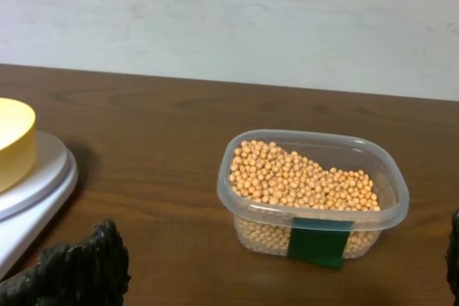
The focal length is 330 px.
(1) If the robot turns its camera a little to the left, does the white scale at [4, 220] move toward the middle of the view?
Solution: Yes.
(2) If a hook dragged the white scale at [4, 220] horizontally until it reached the nearer side edge of the picture, would it move left or right?
Solution: Left.
